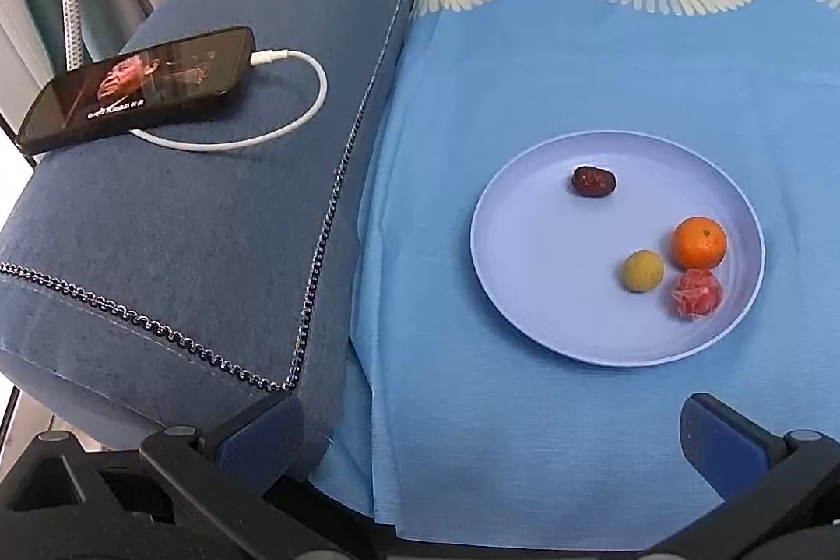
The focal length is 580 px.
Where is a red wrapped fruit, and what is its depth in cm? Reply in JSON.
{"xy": [697, 294], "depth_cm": 34.5}
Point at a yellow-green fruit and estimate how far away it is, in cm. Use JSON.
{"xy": [642, 272], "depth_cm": 36.6}
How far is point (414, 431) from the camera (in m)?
0.332
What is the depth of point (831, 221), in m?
0.397
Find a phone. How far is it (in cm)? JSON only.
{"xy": [140, 88], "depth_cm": 29.1}
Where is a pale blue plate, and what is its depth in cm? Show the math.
Location: (537, 283)
Edges: (469, 237), (764, 260)
Span in pixels = √((764 - 469)² + (260 - 237)²) = 296 px
True span ≈ 20.1 cm
Depth = focal length · true span / span in pixels = 580 · 20.1 / 296 = 39.4 cm
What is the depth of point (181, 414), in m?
0.233
